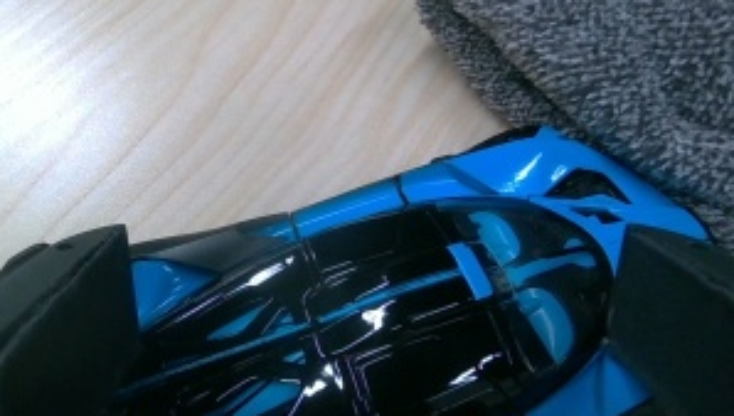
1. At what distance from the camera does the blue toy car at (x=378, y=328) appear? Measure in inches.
That's 3.5 inches.
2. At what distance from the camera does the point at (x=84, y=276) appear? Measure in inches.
The point at (x=84, y=276) sits about 2.7 inches away.
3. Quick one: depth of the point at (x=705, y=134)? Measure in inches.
The point at (x=705, y=134) sits about 5.1 inches away.
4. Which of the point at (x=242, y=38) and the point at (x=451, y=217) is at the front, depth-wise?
That's the point at (x=451, y=217).
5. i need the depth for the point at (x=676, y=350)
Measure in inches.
Close to 3.0 inches.
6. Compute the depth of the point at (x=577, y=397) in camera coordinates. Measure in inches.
3.7 inches or so.
